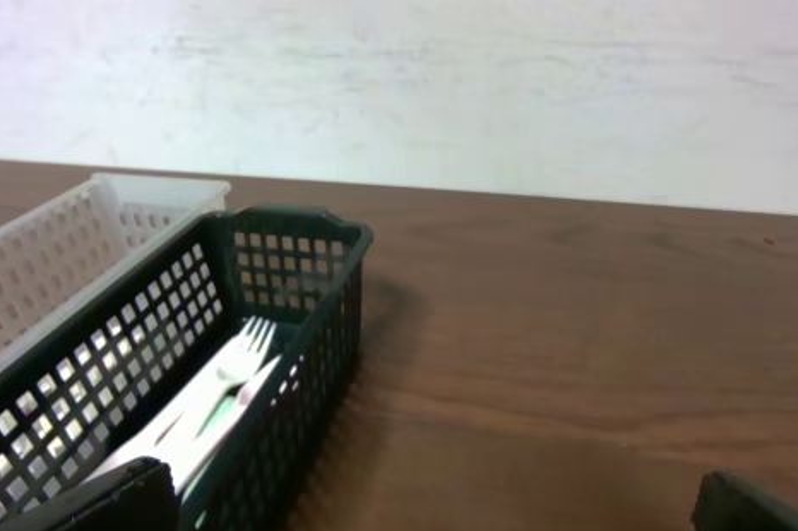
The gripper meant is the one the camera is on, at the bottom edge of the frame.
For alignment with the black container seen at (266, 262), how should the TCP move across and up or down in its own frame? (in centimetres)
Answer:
11.6 left, 6.3 down
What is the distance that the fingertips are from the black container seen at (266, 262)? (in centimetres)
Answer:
32.1
